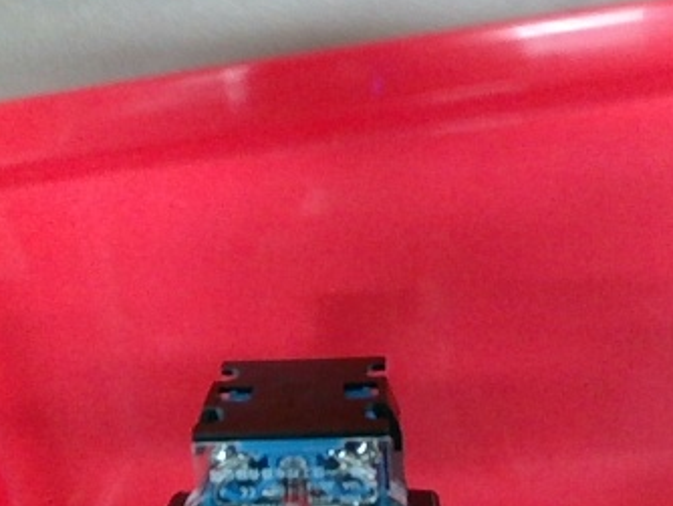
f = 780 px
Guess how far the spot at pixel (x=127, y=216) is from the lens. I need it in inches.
7.9 inches

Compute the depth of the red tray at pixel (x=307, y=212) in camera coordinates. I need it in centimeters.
19.7 centimeters

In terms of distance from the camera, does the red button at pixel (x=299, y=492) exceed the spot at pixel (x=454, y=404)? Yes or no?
No

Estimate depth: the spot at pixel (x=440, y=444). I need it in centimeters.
21.7 centimeters

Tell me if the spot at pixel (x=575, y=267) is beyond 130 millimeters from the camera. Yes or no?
Yes

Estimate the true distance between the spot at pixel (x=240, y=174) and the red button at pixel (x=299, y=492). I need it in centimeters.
9.2 centimeters

